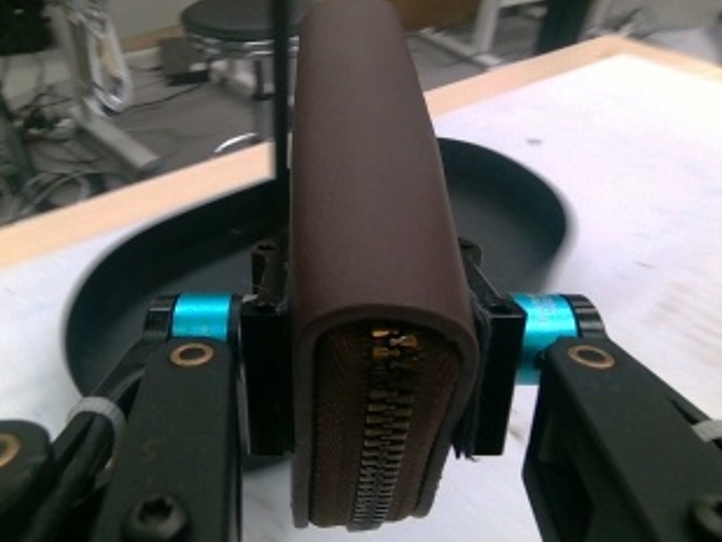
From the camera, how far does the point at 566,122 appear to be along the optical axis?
0.47 metres

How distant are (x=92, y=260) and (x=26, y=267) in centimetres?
3.8

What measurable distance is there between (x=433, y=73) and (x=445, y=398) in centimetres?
234.3

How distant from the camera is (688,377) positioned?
266mm

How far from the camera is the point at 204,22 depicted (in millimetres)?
998

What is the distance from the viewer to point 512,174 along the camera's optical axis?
35.4 centimetres

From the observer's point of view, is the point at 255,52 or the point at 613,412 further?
the point at 255,52

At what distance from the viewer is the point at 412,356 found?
0.255 feet

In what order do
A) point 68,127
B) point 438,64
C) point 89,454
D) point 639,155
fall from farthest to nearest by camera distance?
point 438,64 → point 68,127 → point 639,155 → point 89,454

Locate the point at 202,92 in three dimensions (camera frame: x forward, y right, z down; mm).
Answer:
(1942, -625, -703)

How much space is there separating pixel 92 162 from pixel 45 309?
4.719 ft

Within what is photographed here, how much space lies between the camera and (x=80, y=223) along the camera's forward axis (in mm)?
349

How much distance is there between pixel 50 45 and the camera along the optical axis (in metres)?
2.16

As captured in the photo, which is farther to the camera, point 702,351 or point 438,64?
point 438,64

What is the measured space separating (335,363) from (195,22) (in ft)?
3.65

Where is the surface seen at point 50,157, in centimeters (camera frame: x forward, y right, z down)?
(150.7, -97.6, -35.7)

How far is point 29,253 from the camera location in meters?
0.31
